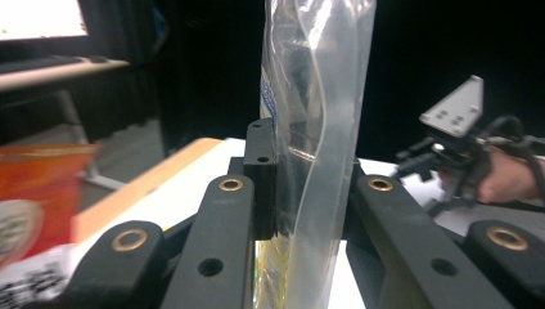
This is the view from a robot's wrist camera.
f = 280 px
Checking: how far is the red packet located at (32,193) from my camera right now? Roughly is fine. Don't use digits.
Twenty-one centimetres
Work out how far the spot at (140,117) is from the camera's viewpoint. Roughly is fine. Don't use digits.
Two hundred forty-seven centimetres
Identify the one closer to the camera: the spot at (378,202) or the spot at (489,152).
The spot at (378,202)
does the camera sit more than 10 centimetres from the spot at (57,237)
Yes
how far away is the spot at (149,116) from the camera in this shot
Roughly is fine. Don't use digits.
Two hundred fifty-six centimetres
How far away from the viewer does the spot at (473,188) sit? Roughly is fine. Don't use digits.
Thirty-two centimetres
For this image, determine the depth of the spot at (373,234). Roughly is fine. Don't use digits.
Seven centimetres
